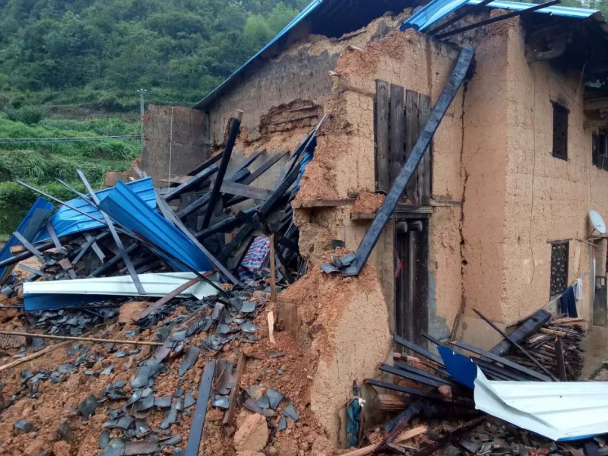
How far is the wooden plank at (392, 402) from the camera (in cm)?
458.6
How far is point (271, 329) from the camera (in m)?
4.766
